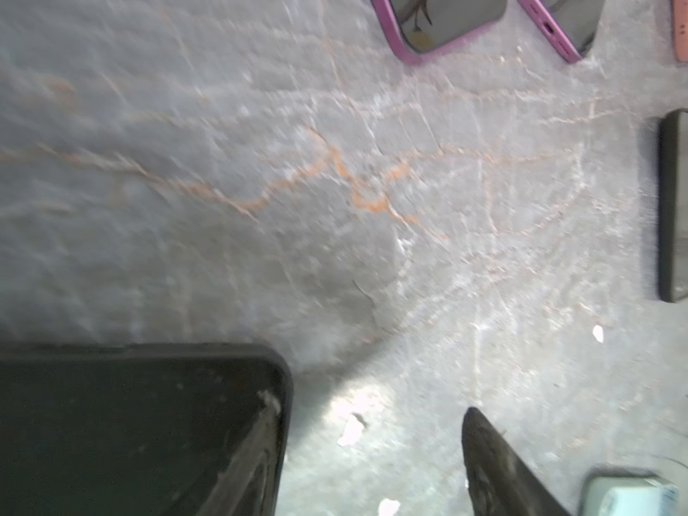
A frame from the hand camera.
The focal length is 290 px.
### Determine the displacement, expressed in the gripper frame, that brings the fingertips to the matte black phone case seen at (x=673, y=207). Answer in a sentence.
Move 253 mm right, 15 mm up and 163 mm forward.

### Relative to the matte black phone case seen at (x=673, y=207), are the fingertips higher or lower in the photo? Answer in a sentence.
In the photo, the fingertips appear lower than the matte black phone case seen at (x=673, y=207).

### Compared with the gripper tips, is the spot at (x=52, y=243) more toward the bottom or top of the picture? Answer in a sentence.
The spot at (x=52, y=243) is nearer the top of the picture than the gripper tips.

